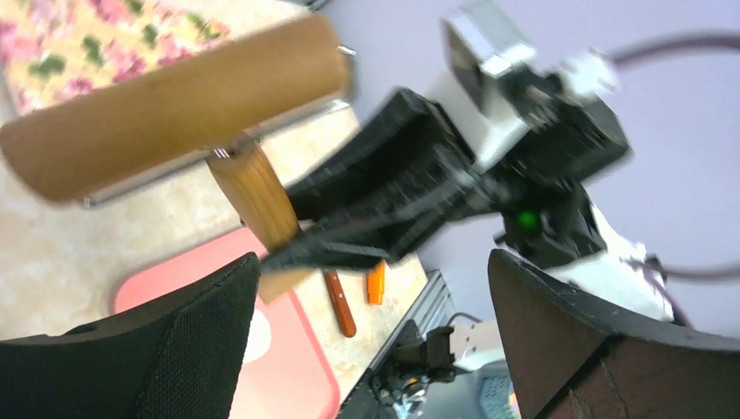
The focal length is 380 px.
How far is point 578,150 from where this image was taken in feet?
0.752

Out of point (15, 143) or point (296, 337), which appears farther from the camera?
point (296, 337)

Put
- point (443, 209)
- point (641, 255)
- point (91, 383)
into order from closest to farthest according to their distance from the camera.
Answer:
point (91, 383) → point (443, 209) → point (641, 255)

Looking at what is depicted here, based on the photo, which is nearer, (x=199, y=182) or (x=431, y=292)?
(x=199, y=182)

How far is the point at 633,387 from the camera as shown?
65 millimetres

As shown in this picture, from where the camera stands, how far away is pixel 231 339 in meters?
0.117

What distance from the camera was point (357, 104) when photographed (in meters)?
0.953

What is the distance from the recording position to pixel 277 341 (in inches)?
20.39

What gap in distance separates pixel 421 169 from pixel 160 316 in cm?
14.2

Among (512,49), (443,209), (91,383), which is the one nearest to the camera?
(91,383)

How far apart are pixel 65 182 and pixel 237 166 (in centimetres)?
5.4

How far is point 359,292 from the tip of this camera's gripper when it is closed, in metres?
0.566

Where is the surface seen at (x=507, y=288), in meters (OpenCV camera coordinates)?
(0.044, 0.027, 0.127)

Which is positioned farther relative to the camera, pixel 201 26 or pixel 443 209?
pixel 201 26

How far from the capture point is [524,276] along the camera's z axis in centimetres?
11.5

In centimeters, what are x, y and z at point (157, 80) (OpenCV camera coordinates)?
(-6.8, -4.0, 11.6)

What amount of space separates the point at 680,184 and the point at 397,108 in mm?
749

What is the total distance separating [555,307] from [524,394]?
0.124 feet

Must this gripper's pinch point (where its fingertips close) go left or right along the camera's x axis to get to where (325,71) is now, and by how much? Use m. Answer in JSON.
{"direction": "left", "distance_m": 0.018}

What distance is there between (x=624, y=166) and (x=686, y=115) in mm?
126

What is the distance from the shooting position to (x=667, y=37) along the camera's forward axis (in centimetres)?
64.9

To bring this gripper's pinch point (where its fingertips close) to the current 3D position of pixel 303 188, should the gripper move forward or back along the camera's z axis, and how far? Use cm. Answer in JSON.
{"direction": "forward", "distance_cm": 6.5}

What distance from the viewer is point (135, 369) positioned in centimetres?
7.1

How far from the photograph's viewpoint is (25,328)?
0.319 metres

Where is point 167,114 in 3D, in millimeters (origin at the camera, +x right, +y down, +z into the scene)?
(-65, -29, 116)

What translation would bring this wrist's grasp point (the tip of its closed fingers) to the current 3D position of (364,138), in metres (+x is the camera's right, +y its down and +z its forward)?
(-0.007, -0.060, 0.068)

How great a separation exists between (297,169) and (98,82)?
30.5 cm
